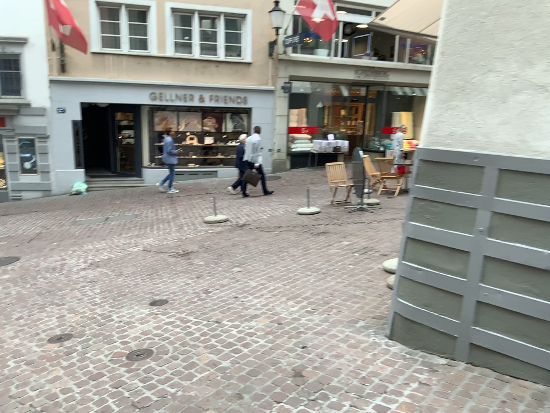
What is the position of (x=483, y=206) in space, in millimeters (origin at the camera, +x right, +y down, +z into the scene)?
(1290, -1, 2770)

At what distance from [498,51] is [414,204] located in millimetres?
1062

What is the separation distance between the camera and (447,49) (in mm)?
2945

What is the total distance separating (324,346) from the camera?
3408 mm

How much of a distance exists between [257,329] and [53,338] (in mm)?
1772

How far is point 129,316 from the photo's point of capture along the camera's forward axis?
14.1 feet

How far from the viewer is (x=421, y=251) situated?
3.11 metres

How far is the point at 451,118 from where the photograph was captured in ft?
9.65

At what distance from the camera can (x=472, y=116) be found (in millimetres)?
2832

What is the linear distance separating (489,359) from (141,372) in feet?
7.45

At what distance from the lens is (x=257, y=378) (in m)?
2.99

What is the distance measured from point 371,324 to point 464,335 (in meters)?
1.01

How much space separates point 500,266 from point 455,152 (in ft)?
2.44

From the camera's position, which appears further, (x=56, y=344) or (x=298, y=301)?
(x=298, y=301)

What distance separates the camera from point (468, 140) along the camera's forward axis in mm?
2857

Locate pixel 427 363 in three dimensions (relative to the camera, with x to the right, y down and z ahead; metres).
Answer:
(1.03, 1.03, 3.00)

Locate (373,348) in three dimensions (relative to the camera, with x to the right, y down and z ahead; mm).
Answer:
(750, 1027, 3318)

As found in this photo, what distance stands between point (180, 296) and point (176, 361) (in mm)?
1505

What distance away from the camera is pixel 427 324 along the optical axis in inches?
120
